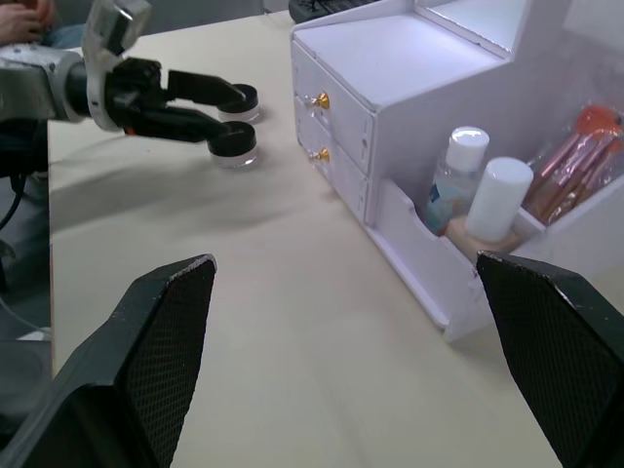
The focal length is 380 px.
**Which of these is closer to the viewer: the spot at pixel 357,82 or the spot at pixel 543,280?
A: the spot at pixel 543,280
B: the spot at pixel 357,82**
A

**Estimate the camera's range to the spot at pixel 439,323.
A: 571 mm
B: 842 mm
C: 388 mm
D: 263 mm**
D

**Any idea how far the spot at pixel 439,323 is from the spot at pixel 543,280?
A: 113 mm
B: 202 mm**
B

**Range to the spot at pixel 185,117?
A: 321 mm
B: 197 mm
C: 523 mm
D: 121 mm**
A

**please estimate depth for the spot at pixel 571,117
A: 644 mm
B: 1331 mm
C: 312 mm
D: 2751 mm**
C

